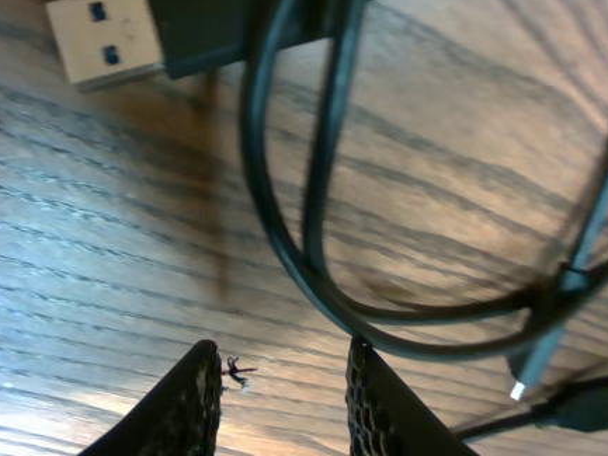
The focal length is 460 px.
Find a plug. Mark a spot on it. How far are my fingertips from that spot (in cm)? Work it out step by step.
Where the fingertips would meet: pixel (284, 365), depth ≈ 9.5 cm
Plug: pixel (101, 20), depth ≈ 6.8 cm
Forward = object depth - fingertip depth = 6.8 - 9.5 = -2.7 cm
Right of the fingertips ≈ -2.7 cm
Down from the fingertips ≈ -6.1 cm
Total distance = √(forward² + right² + down²) = √((-2.7)² + (-2.7)² + (-6.1)²) = 7.2 cm
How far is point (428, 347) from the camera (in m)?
0.128
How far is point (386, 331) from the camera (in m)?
0.126
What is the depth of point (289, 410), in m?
0.135
